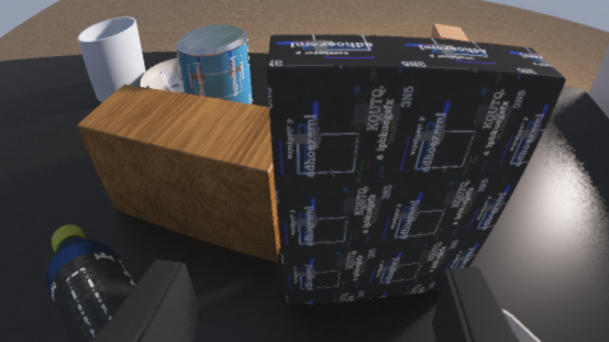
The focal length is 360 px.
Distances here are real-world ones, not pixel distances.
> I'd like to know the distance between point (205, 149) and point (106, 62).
around 293 millimeters
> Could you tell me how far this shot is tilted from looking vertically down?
around 46°
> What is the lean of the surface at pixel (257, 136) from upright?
around 90°
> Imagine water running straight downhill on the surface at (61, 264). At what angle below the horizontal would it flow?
around 14°
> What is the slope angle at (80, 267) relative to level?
around 10°
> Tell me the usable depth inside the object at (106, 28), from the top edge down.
around 88 millimeters
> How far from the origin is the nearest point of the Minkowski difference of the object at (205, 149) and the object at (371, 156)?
around 8 millimeters
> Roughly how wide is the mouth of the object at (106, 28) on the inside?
around 80 millimeters
